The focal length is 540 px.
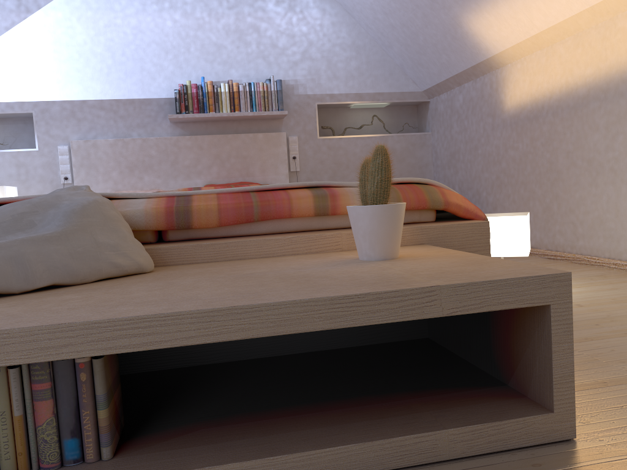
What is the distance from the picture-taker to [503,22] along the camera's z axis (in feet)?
10.7

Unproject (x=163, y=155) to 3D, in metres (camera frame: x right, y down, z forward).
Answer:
(-1.17, -0.62, 4.23)

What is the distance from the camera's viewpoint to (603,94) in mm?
2738

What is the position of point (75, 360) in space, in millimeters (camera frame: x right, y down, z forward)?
(-386, 203, 878)

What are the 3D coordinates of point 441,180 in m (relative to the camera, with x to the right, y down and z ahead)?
(1.09, -0.46, 4.66)

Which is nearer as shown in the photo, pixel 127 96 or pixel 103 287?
pixel 103 287

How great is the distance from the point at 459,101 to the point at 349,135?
1084mm

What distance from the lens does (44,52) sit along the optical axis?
4112 millimetres

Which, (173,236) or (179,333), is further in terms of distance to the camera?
(173,236)

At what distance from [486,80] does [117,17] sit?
2.82 m

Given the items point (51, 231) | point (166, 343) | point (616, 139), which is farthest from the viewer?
point (616, 139)

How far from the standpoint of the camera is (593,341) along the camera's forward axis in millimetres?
1554

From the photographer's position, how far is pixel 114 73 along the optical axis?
4.22 meters

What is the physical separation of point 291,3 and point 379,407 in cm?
410

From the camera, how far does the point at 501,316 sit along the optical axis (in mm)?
1113

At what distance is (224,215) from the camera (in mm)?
1540

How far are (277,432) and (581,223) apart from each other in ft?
8.41

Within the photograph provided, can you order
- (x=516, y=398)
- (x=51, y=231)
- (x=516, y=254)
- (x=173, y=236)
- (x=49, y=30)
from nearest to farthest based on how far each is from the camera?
1. (x=516, y=398)
2. (x=51, y=231)
3. (x=173, y=236)
4. (x=516, y=254)
5. (x=49, y=30)

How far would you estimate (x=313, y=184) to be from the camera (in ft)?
5.68

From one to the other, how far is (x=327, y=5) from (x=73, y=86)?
2130 mm

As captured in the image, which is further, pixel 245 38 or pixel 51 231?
pixel 245 38

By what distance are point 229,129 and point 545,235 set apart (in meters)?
2.53

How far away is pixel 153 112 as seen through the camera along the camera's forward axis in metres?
4.30
